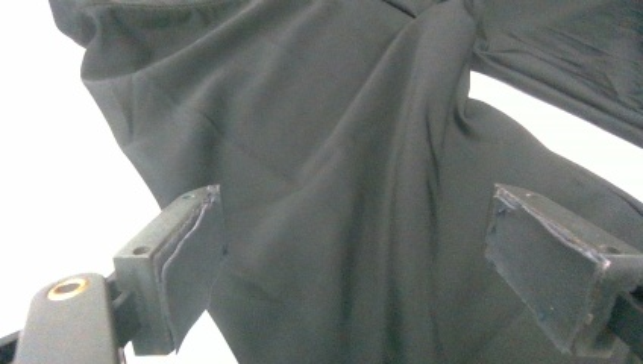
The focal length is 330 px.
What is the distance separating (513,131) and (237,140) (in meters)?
0.15

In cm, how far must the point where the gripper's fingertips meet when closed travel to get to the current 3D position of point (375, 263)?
4.4

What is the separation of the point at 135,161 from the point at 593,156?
0.800 ft

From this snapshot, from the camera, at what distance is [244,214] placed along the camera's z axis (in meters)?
0.15

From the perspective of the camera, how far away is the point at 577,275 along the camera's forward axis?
6.4 cm

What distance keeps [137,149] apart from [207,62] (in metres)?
0.07

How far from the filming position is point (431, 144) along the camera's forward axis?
17.8 centimetres

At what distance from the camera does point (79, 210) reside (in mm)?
146

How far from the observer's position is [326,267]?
0.14 metres

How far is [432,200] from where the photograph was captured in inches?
6.35

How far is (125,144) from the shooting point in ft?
0.54

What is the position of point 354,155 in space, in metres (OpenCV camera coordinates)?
(0.017, -0.014, 0.171)

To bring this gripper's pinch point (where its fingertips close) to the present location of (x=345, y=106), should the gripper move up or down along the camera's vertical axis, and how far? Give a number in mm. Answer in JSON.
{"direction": "up", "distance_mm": 50}

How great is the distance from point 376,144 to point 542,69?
0.437 feet

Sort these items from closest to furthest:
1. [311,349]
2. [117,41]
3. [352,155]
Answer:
[311,349], [352,155], [117,41]

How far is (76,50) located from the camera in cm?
19.1

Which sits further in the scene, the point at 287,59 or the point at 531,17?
the point at 531,17

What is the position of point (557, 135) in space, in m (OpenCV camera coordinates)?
(0.135, -0.027, 0.188)

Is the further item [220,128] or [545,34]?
[545,34]

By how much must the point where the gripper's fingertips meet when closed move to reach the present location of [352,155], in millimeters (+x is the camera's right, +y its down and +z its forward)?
(6, -21, 57)

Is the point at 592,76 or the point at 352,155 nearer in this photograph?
the point at 352,155

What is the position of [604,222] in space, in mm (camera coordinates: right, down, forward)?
(141, 20, 163)

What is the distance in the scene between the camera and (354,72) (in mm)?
199

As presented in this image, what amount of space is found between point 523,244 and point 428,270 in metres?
0.07

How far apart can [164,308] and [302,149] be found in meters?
0.12

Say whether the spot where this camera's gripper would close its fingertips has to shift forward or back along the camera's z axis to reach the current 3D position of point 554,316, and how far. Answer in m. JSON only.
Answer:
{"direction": "back", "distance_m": 0.044}

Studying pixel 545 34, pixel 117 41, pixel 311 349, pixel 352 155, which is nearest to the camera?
pixel 311 349
